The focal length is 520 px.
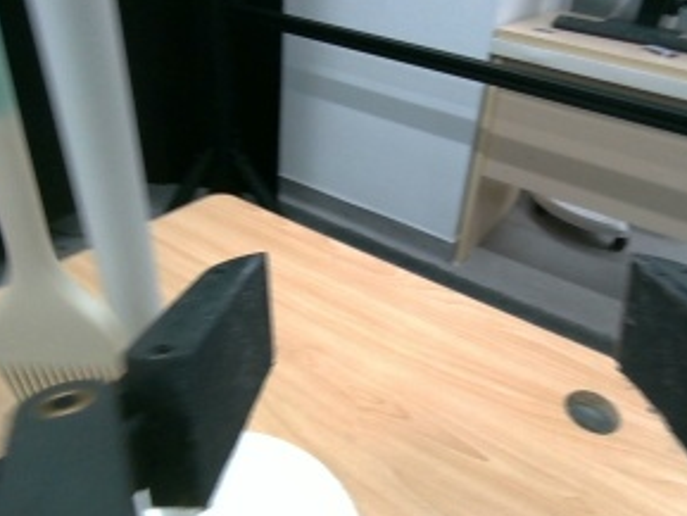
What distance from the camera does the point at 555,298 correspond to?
5.290 ft

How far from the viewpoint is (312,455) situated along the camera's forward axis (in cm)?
40.3

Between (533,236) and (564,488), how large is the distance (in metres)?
1.69

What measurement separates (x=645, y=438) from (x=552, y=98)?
2.583ft

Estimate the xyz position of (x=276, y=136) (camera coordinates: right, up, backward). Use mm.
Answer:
(-204, 383, -1660)

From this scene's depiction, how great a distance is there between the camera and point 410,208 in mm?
1763

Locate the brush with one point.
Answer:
[13,265]

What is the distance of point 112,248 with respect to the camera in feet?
0.58

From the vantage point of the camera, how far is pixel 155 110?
5.821 ft

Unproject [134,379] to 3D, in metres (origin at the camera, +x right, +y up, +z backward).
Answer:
(-0.026, -0.015, -0.069)

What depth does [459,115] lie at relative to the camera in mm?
1498

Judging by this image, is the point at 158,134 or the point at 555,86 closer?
the point at 555,86

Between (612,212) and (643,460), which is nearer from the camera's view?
(643,460)

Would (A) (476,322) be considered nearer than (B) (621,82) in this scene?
Yes

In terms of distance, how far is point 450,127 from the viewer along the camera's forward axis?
153.4 cm

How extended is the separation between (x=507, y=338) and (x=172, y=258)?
1.270 ft

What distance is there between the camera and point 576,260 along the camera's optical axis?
181.8 cm

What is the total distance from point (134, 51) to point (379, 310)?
1.43m
